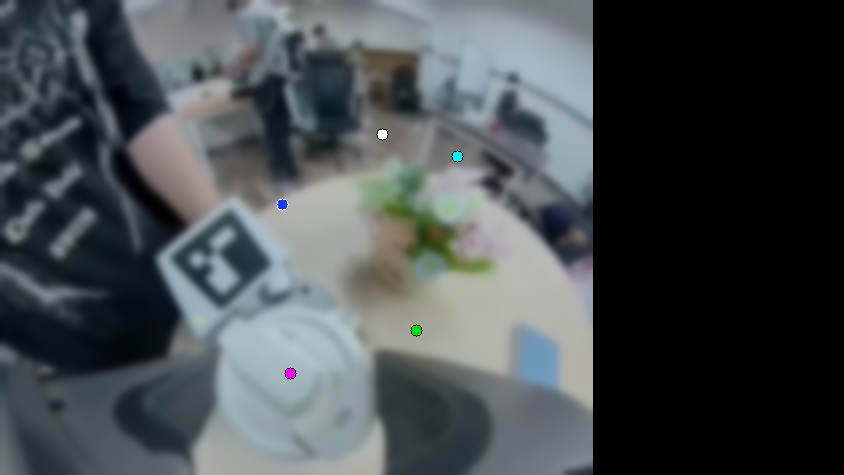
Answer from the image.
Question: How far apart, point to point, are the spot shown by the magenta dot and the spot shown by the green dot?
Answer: 274 millimetres.

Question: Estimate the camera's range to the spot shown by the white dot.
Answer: 2797 millimetres.

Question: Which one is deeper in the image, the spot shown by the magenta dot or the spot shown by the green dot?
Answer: The spot shown by the green dot.

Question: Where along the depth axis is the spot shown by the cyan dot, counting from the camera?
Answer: 2378 millimetres.

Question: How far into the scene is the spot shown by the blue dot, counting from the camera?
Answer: 489 millimetres.

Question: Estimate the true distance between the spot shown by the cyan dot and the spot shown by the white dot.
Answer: 1196 millimetres.

